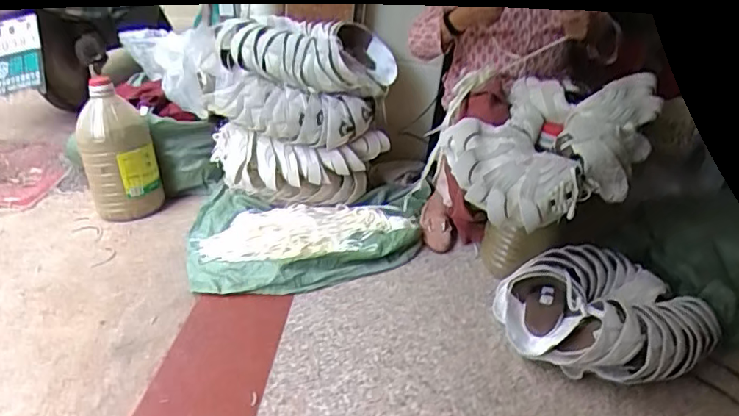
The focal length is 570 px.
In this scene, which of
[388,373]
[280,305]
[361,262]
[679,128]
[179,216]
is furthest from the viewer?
[679,128]

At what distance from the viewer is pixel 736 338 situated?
1.372m

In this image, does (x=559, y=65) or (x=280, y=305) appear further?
(x=559, y=65)

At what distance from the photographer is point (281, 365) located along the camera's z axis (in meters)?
1.157

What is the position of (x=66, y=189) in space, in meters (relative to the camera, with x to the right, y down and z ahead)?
(-1.093, -0.068, 2.039)

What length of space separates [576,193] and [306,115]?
0.655m

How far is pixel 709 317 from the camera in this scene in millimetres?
1245

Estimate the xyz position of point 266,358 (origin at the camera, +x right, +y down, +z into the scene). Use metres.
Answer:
(-0.213, 0.309, 1.164)

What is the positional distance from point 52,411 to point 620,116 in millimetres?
1290

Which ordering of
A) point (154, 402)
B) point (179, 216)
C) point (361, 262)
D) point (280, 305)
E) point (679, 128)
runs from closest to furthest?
point (154, 402)
point (280, 305)
point (361, 262)
point (179, 216)
point (679, 128)

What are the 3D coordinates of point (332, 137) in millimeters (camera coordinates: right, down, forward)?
(-96, -184, 1464)

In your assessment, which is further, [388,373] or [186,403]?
[388,373]

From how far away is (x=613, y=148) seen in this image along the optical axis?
1.230 meters

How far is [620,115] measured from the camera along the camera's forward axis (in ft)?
4.054

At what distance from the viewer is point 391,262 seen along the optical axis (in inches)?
57.73

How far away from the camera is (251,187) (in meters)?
1.624

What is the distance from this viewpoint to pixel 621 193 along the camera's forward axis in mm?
1303

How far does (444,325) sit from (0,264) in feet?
3.947

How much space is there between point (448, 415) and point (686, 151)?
172.2 centimetres

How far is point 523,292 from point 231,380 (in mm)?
665

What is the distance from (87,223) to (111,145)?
10.12 inches

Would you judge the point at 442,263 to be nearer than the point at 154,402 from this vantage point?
No

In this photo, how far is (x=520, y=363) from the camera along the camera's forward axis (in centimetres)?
121.6
